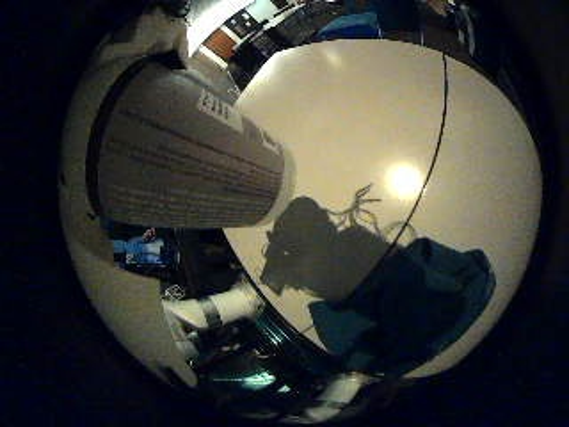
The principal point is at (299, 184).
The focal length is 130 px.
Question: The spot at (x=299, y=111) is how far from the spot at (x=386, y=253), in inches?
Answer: The distance is about 14.9 inches.

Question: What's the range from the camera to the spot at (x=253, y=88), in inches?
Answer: Roughly 22.6 inches.

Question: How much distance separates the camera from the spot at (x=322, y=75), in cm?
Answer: Around 34.4 centimetres.

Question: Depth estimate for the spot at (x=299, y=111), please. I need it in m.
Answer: I'd say 0.344 metres.

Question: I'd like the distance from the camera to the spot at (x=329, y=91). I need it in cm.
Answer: Looks like 31.0 centimetres.

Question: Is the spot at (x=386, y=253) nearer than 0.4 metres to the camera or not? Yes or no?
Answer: yes

